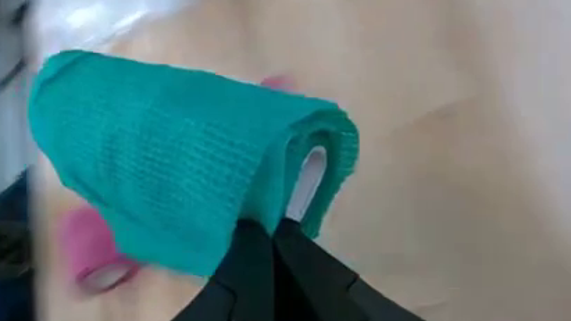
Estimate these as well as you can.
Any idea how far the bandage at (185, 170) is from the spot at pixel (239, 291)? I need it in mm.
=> 50 millimeters
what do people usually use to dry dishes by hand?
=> A dish towel.
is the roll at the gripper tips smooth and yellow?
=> No, it's textured and teal.
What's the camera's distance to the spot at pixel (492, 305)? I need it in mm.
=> 181 millimeters
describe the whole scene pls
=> A black gripper is at a teal roll of textured, bandage-like fabric with a whitish core. Something pink, including a roll-like piece, is partly hidden behind it. The surface is light tan and the background is blurry.
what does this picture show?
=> A close-up of a teal fabric roll at the tips of a black gripper, with pink items behind it on a tan surface.
